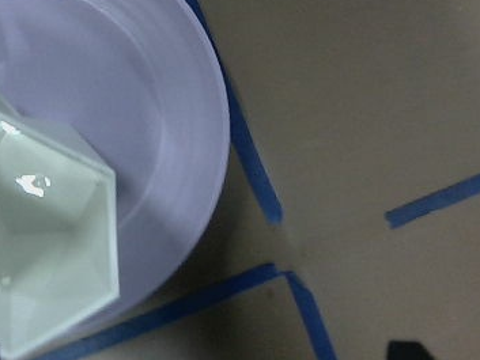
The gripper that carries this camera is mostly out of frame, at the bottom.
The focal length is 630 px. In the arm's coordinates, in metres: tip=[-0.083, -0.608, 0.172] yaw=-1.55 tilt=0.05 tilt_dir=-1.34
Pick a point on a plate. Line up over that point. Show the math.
Plate: at (42, 6)
Spot straight below the gripper: (156, 205)
Error right in the picture ≈ -0.056 m
Error up in the picture ≈ 0.102 m
Picture right, in the arm's axes = (cos(yaw), sin(yaw)) = (cos(-1.55), sin(-1.55)) = (0.021, -1.000)
Picture up, in the arm's axes = (-sin(yaw), cos(yaw)) = (1.000, 0.021)
Move = error right × picture right + error up × picture up = -0.056 × (0.021, -1.000) + 0.102 × (1.000, 0.021) = (0.101, 0.058) m
Target = tip + move = (-0.083, -0.608) + (0.101, 0.058) = (0.018, -0.550) m
Length of the move = √(0.101² + 0.058²) = 0.116 m
Lined up before moving (within 0.02 m)? 0.116 ≥ 0.02, so no
